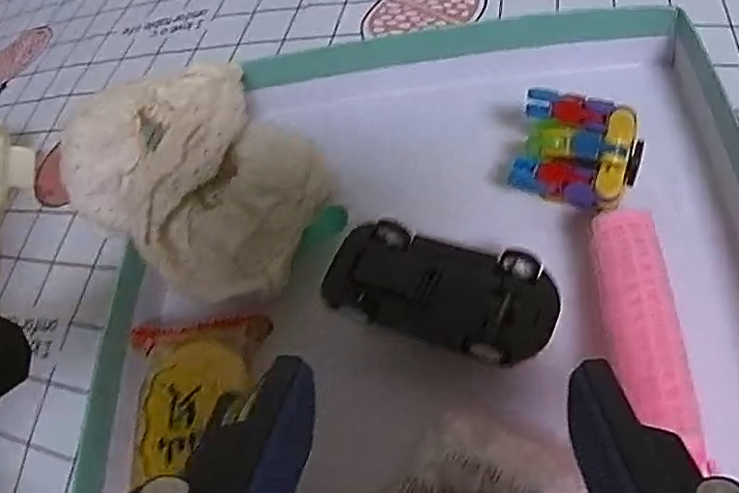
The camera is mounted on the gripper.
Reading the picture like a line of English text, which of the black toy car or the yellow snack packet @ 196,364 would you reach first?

The yellow snack packet.

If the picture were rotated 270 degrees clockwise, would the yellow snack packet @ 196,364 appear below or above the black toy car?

Below.

